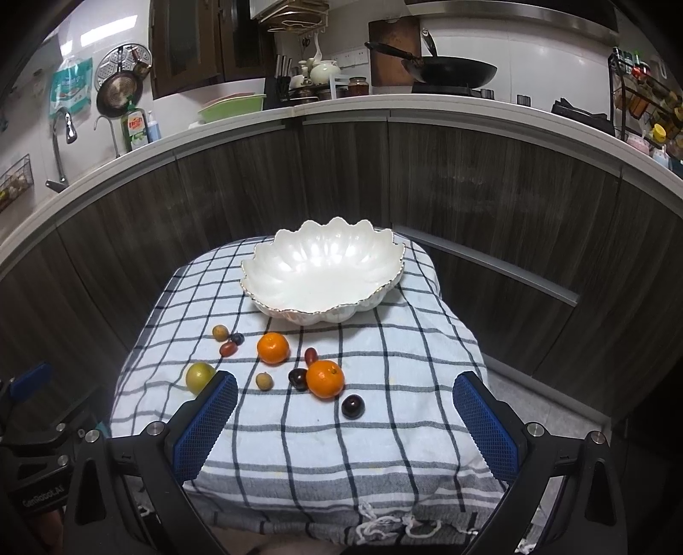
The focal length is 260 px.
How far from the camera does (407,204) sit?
0.688 m

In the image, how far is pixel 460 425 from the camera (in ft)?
0.783

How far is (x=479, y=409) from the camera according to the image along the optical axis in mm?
80

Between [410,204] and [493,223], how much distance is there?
9.39 inches

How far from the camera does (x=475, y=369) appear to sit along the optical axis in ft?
0.959

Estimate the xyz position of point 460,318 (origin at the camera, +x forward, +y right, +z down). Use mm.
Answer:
(766, 361, 76)

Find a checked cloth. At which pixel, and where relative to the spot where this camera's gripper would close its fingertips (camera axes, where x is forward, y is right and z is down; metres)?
(384, 427), offset (0.133, 0.042, 0.111)

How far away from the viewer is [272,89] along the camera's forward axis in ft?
3.133

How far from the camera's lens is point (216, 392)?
0.087 metres

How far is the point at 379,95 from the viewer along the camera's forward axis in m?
0.520

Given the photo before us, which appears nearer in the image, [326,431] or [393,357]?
[326,431]

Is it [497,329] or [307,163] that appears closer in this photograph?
[497,329]

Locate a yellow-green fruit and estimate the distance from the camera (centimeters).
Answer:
[200, 377], 28.5 centimeters

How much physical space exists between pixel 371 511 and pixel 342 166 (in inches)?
33.10

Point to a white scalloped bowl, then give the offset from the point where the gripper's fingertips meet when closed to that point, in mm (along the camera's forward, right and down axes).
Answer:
(324, 273), offset (372, -41, -76)

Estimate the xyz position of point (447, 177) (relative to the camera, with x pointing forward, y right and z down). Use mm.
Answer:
(565, 249, -284)

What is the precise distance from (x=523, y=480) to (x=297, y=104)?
4.992 feet

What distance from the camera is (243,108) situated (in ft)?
2.797

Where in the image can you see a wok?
(448, 71)

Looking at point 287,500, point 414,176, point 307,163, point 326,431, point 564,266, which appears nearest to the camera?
point 287,500

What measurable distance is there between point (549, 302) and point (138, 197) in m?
1.105
